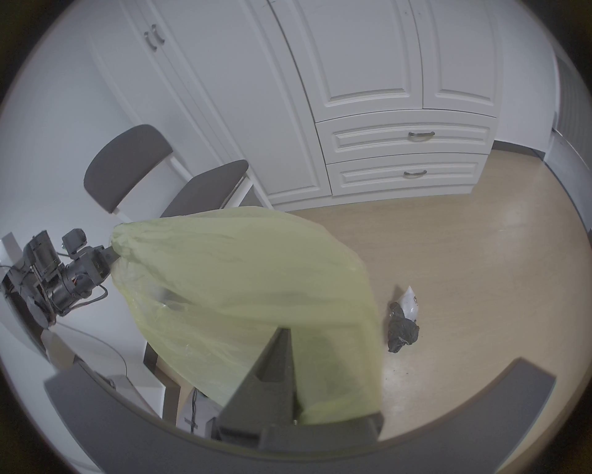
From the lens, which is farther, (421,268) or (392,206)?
(392,206)

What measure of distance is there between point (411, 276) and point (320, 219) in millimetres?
502

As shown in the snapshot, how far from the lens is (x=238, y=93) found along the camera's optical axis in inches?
16.63

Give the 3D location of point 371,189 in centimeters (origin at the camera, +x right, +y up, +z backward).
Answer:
(36.4, 23.3, -70.7)

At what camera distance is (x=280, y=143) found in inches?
22.99

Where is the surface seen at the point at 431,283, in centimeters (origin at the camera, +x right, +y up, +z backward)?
(50.6, -17.2, -47.4)

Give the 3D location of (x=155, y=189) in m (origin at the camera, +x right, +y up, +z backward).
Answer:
(-0.900, 0.311, -0.793)

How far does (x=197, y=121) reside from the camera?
502 millimetres

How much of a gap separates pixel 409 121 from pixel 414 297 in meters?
0.61

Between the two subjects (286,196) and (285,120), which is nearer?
(285,120)

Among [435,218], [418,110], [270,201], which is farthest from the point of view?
[270,201]

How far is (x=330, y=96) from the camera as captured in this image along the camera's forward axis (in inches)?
16.30

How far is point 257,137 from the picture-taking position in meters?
0.57

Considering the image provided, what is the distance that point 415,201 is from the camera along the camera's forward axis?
0.69m

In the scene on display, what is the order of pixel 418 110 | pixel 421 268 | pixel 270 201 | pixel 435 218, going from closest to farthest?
pixel 418 110 < pixel 421 268 < pixel 435 218 < pixel 270 201

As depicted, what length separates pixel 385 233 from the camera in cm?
65.7

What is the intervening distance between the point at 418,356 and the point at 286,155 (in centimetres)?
89.2

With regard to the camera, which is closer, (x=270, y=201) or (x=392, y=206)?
(x=392, y=206)

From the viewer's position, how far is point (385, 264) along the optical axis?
0.58 m

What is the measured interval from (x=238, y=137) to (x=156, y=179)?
70.8cm

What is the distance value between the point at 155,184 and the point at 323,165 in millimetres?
1035

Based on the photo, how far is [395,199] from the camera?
738mm

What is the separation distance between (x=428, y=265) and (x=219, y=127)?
100.0 centimetres
